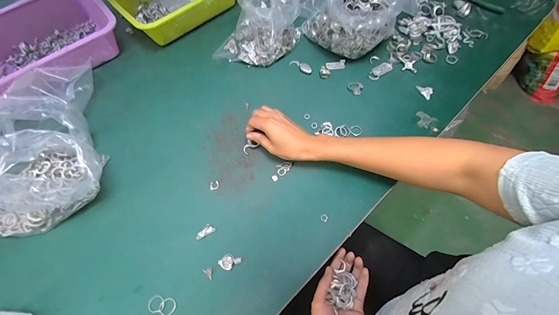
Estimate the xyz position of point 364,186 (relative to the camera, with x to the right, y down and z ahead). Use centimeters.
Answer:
(13.3, 4.6, 43.9)

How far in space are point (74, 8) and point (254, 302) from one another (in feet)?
2.470

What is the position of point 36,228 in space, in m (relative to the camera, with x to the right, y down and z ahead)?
(-0.363, 0.106, 0.417)

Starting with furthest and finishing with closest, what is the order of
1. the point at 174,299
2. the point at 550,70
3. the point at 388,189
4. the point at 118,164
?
the point at 550,70 > the point at 118,164 > the point at 388,189 > the point at 174,299

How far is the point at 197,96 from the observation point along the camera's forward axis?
552mm

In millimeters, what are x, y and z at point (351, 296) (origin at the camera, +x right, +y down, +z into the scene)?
(102, 198, 399)

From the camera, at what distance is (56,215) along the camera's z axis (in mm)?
421

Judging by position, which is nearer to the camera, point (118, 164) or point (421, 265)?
point (118, 164)

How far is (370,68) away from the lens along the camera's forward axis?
56.2 cm

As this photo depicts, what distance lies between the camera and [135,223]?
43.6 cm

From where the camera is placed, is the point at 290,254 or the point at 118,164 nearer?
the point at 290,254

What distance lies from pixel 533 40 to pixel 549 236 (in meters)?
1.421

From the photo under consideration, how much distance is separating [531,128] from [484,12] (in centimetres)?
107.6

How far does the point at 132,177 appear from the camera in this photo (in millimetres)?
473

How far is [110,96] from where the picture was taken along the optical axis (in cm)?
56.7

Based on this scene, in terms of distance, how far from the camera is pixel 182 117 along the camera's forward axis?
525 mm

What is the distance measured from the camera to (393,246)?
597 millimetres

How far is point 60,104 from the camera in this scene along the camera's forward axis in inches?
17.74

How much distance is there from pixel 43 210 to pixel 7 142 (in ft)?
0.349

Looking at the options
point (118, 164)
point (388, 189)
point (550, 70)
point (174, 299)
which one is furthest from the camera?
point (550, 70)

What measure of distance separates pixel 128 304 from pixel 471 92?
2.152 ft

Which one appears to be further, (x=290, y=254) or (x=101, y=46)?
(x=101, y=46)

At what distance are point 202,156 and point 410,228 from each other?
0.957 meters
